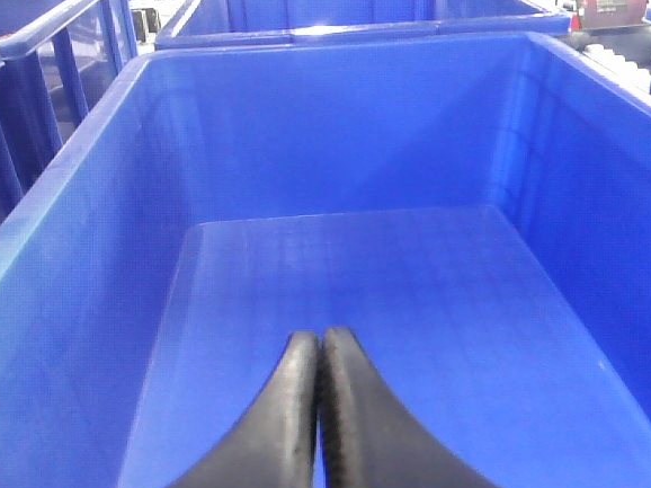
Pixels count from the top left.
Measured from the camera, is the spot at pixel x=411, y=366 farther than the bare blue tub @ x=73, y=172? Yes.
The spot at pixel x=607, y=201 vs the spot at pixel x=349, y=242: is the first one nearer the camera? Yes.
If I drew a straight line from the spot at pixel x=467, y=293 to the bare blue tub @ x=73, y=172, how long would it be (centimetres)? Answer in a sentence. Going straight from the spot at pixel x=467, y=293 to the bare blue tub @ x=73, y=172 covers 29.3 centimetres.
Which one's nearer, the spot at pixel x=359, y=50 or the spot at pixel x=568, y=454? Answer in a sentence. Of the spot at pixel x=359, y=50 and the spot at pixel x=568, y=454, the camera is closer to the spot at pixel x=568, y=454.
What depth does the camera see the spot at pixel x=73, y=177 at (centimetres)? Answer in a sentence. Looking through the camera, the spot at pixel x=73, y=177 is about 28.3 centimetres away.
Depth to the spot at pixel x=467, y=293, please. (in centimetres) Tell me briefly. The spot at pixel x=467, y=293 sits 43.5 centimetres from the camera.
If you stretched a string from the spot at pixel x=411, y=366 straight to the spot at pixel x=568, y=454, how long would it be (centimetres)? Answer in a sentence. The actual distance between the spot at pixel x=411, y=366 and the spot at pixel x=568, y=454 is close to 10.2 centimetres.
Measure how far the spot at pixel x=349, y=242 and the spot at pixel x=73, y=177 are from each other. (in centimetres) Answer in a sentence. The real-world distance between the spot at pixel x=349, y=242 and the spot at pixel x=73, y=177 is approximately 26.5 centimetres.
